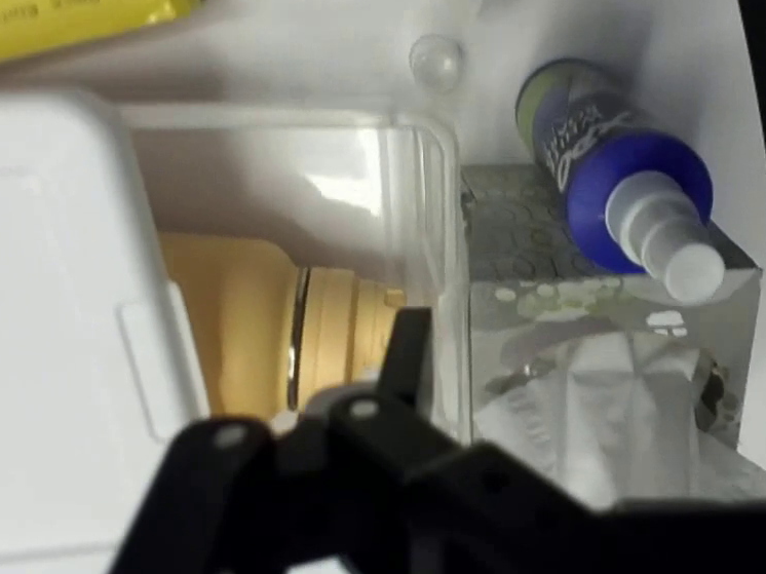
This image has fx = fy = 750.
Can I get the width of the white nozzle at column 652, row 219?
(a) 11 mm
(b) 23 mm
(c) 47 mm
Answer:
b
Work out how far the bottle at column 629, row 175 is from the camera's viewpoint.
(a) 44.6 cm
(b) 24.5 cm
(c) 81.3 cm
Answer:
b
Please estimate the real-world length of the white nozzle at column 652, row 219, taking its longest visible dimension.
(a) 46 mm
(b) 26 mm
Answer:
a
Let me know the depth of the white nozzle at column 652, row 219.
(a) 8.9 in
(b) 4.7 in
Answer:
a
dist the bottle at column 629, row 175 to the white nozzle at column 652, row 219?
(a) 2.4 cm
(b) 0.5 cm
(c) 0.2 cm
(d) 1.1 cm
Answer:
a
